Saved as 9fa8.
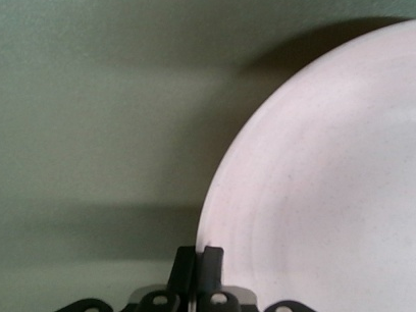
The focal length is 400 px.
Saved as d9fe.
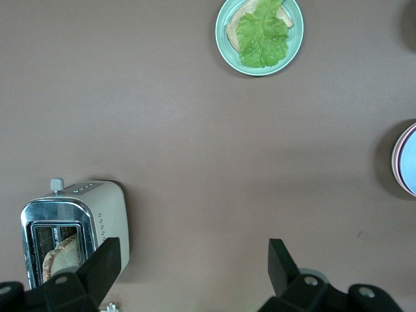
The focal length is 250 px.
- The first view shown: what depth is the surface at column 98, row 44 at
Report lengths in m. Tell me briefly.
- 0.145 metres or so.
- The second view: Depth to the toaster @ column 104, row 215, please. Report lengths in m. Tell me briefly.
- Looks like 0.538 metres.
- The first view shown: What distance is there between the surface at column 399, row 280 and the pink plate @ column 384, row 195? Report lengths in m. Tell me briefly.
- Best guess: 0.043 metres.
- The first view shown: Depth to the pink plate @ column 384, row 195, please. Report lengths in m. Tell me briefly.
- It's roughly 0.169 metres from the lens.
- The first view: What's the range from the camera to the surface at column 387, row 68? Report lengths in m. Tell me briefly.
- About 0.144 metres.
